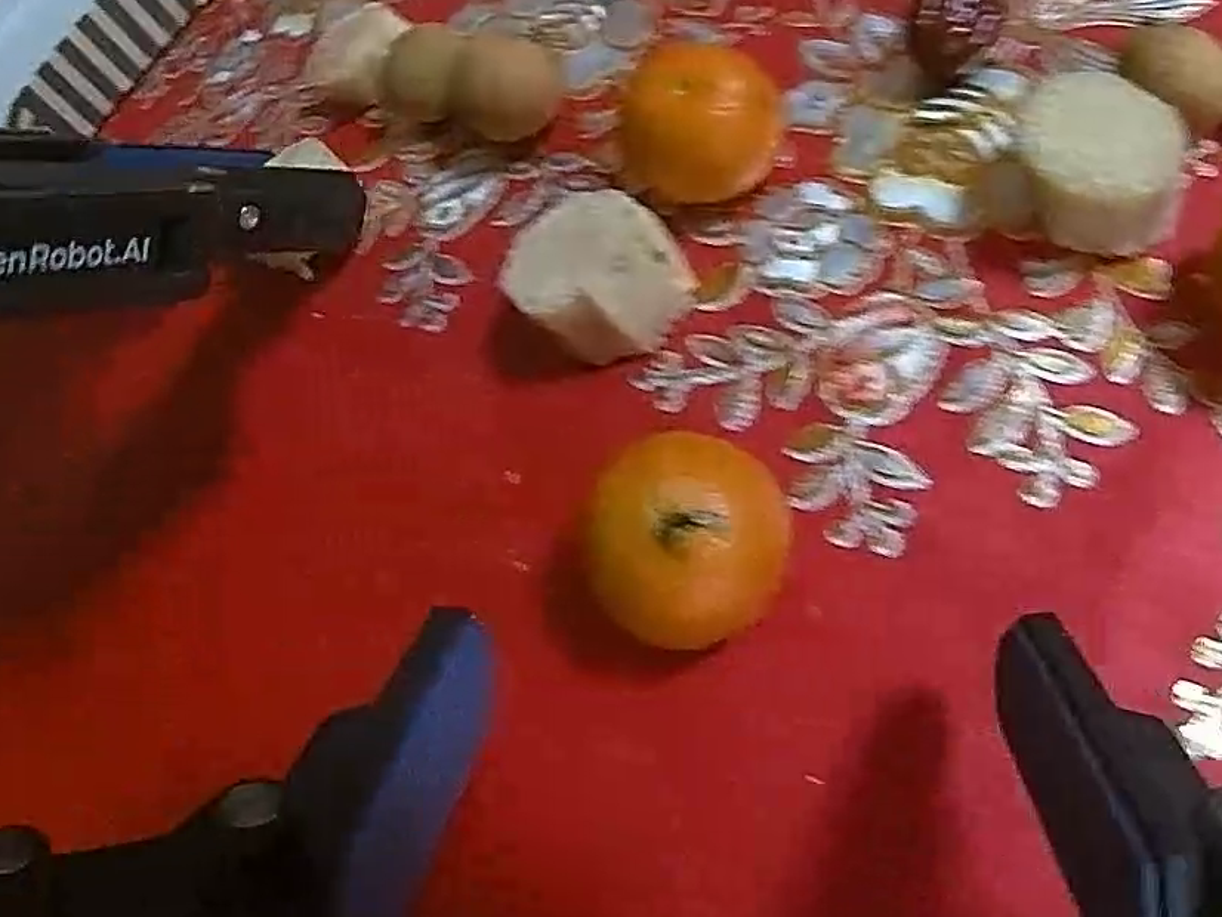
Prompt: The tangerine at pixel x=685, y=559 — how wide is it in reality in centimeters? Digits only.
Response: 3.2

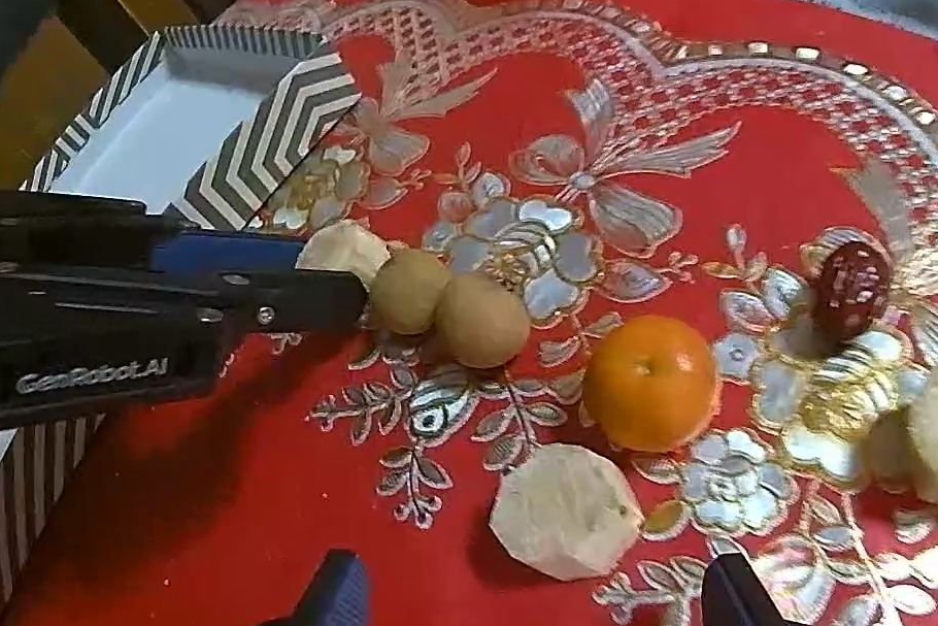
Prompt: The mandarin at pixel x=649, y=384 — how wide is it in reality in centimeters? Digits only.
Response: 3.2

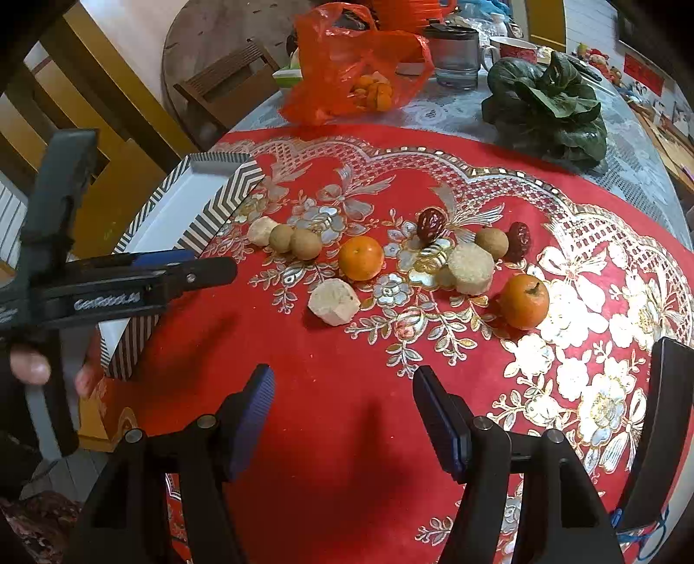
Prompt: The orange at pixel x=361, y=257 — how wide is it in reality in centimeters? Digits only.
Response: 3.3

